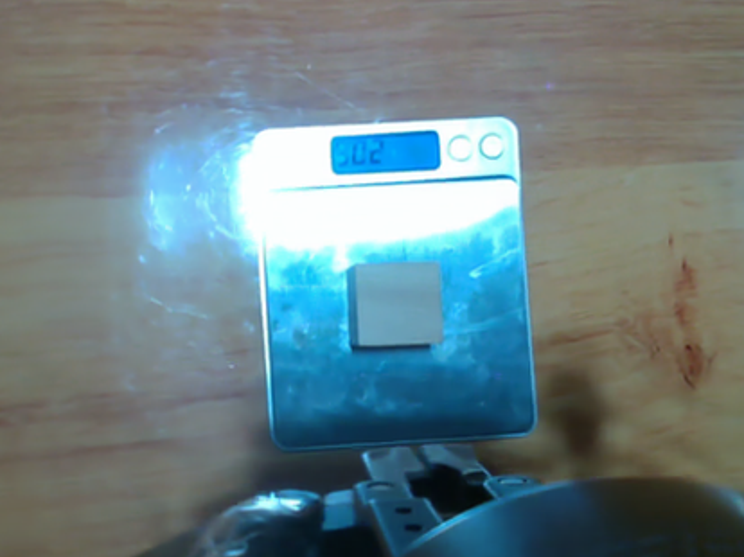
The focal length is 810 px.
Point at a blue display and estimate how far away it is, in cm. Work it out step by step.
Position in the image: (380, 153)
Edge pixels: (331, 156), (439, 150)
Apparent span = √((439 − 331)² + (156 − 150)²) = 108 px
Physical span ≈ 4.3 cm
Depth = focal length × physical span / apparent span = 810 × 4.3 / 108 = 32.2 cm
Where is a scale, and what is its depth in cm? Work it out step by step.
Position in the image: (387, 200)
Edge pixels: (260, 292), (526, 274)
Apparent span = √((526 − 260)² + (292 − 274)²) = 267 px
Physical span ≈ 10.5 cm
Depth = focal length × physical span / apparent span = 810 × 10.5 / 267 = 31.9 cm
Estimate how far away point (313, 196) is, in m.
0.321
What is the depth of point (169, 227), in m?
0.331
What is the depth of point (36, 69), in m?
0.331
